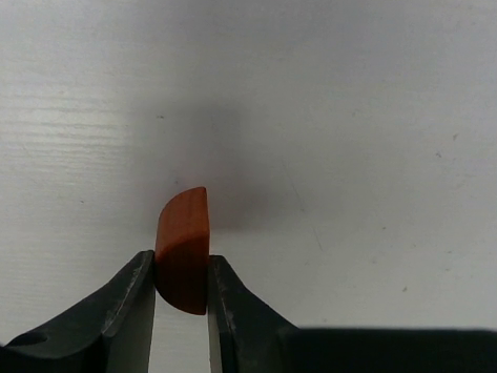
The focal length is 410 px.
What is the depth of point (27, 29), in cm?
12.7
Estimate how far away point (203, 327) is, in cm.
19.6
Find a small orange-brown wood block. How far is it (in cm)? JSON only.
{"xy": [184, 232], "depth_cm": 13.1}
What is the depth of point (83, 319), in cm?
8.5
